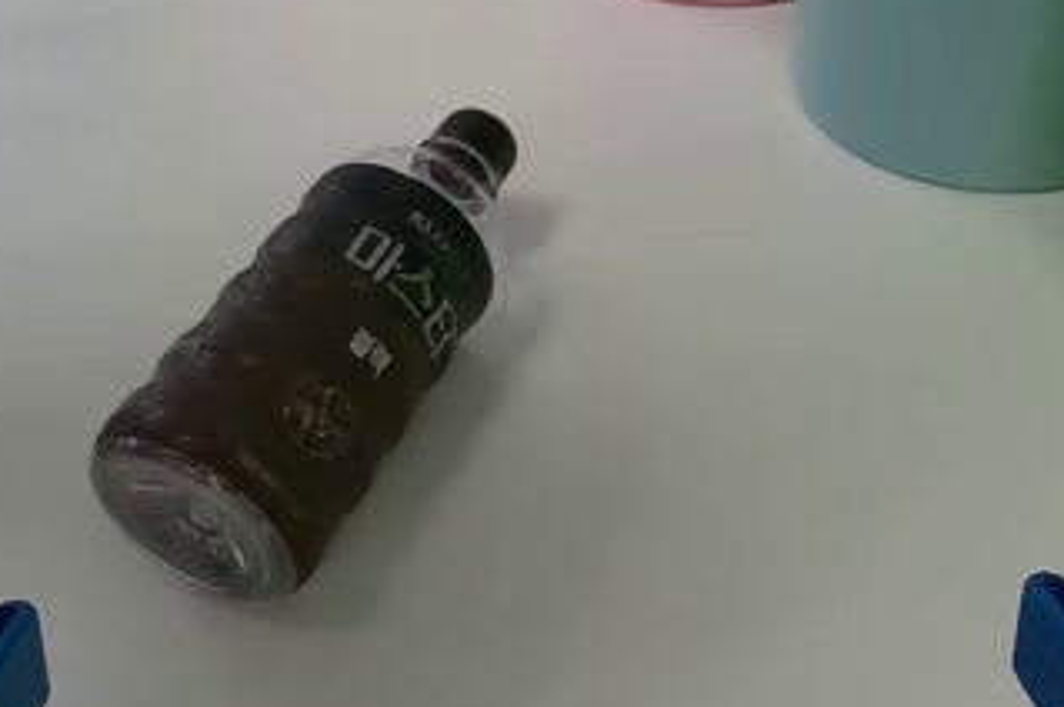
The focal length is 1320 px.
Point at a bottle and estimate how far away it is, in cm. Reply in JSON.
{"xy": [245, 451], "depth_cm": 33.4}
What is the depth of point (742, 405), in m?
0.42
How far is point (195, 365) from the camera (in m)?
0.35
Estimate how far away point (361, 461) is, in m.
0.36
